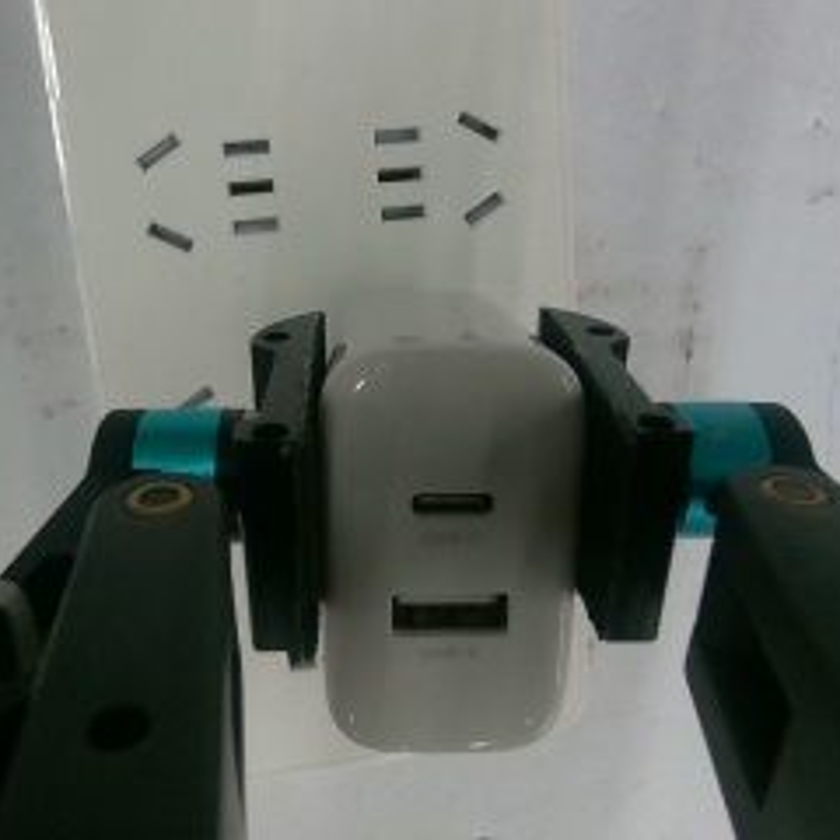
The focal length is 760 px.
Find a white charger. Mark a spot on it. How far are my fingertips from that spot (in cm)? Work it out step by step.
Where the fingertips would meet: at (430, 463), depth ≈ 11.2 cm
White charger: at (449, 400), depth ≈ 8.7 cm
Ahead = object depth − fingertip depth = 8.7 − 11.2 = -2.5 cm
Right of the fingertips ≈ 0.0 cm
Down from the fingertips ≈ -0.9 cm
Distance = √(ahead² + right² + down²) = √((-2.5)² + 0.0² + (-0.9)²) = 2.7 cm
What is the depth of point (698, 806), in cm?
20.0
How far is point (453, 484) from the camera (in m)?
0.089
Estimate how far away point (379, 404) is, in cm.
8.7
